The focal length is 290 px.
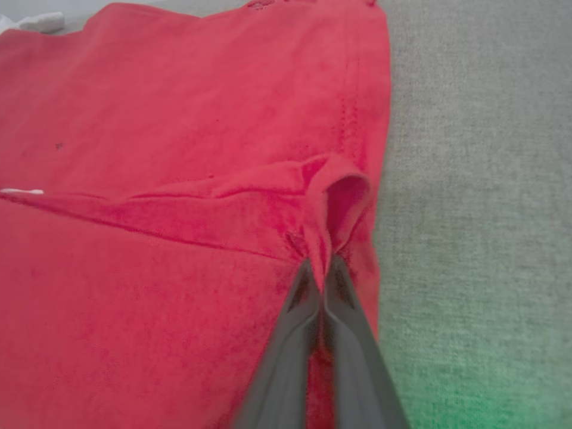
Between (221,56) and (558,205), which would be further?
(221,56)

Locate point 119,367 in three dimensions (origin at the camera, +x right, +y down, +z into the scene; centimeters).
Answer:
(-5.5, 5.1, 10.0)

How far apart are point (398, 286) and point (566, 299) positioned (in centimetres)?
5.2

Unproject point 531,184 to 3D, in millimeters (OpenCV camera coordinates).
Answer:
(93, -11, 102)

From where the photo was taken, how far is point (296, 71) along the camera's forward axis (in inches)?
5.61

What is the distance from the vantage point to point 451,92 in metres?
0.132

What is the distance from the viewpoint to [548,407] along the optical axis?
7.2 centimetres

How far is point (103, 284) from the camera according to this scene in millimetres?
113

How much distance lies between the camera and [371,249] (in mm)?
100

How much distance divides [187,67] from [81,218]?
94 millimetres

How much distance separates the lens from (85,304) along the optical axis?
112 millimetres

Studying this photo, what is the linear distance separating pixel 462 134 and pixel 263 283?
0.103 m

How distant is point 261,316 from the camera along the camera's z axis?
0.310 feet

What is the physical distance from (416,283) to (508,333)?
30 millimetres

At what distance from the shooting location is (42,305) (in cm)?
11.6

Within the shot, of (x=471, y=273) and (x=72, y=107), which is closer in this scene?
(x=471, y=273)

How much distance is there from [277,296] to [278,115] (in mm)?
80

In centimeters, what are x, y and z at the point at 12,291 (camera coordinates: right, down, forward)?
(-10.8, 3.0, 12.2)

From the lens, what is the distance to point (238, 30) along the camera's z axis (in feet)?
0.559

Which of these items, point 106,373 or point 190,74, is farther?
point 190,74

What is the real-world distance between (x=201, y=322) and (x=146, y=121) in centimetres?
10.3
